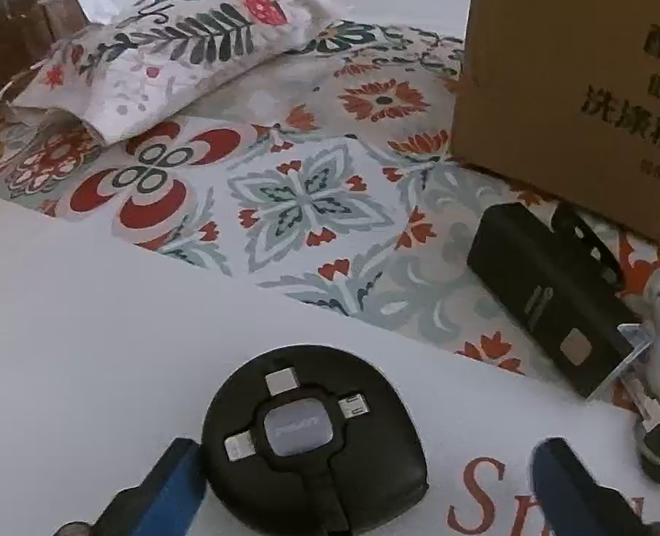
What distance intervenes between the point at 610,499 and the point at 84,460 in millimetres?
149

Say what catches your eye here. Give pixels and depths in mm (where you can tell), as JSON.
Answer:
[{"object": "patterned tissue pouch", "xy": [178, 45], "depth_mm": 229}, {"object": "round black cable reel", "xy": [313, 461]}, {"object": "black rectangular case", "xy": [550, 300], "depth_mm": 128}]

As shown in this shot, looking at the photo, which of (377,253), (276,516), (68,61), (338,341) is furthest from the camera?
(68,61)

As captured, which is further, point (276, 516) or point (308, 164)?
point (308, 164)

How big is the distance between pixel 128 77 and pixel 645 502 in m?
0.290

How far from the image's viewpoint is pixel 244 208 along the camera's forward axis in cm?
19.3

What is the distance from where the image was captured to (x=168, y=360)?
14.5cm

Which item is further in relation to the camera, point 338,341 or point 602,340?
point 338,341

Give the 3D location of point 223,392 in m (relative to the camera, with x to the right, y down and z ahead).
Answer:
(-0.028, 0.032, 0.112)

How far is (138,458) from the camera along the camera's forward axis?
0.401 feet

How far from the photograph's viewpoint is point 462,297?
0.508 ft

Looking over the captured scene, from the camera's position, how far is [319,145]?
21.9cm

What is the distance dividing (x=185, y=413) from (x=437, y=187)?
140mm

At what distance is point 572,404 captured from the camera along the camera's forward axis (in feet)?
0.406

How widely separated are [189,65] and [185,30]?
0.079 feet

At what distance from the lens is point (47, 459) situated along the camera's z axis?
122 mm

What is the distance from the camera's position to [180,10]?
23.4 centimetres

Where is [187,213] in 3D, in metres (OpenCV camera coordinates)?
(-0.064, -0.025, 0.194)
